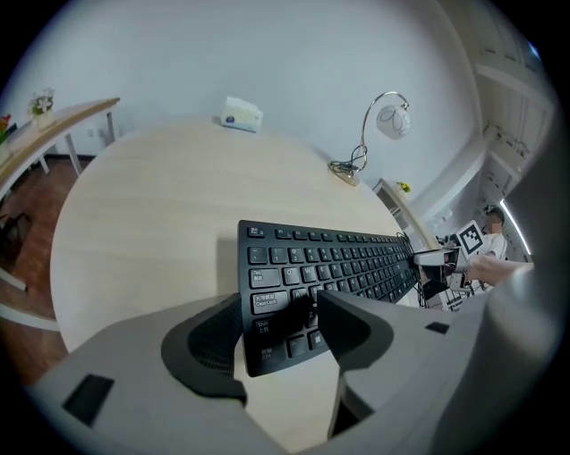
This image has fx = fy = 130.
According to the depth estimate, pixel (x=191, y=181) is 0.177 m from the camera.
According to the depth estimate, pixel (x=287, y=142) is 0.502 m from the camera.
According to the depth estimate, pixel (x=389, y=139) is 0.993 m from the camera.
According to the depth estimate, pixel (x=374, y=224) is 0.363 m from the camera.
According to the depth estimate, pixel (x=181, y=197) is 0.154 m from the camera.
